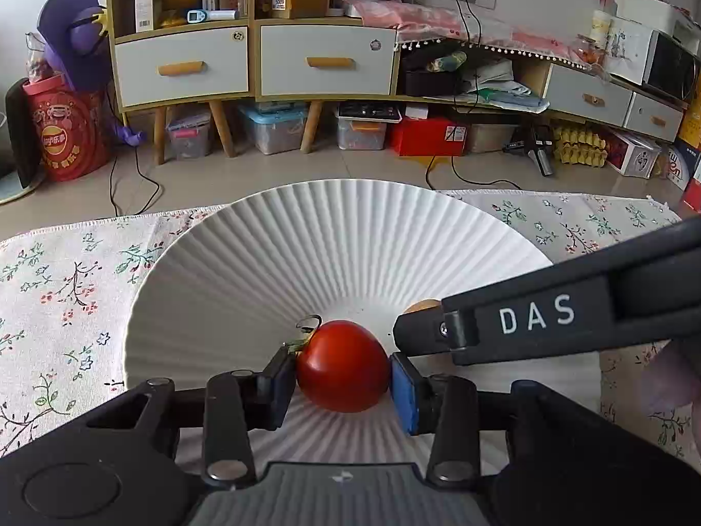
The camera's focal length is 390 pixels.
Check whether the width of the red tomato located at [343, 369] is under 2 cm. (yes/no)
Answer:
No.
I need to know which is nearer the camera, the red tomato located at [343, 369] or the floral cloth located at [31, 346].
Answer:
The red tomato.
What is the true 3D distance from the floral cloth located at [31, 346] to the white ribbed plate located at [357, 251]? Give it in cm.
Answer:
20.7 cm.
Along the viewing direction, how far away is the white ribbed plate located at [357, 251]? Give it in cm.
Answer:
21.6 cm.
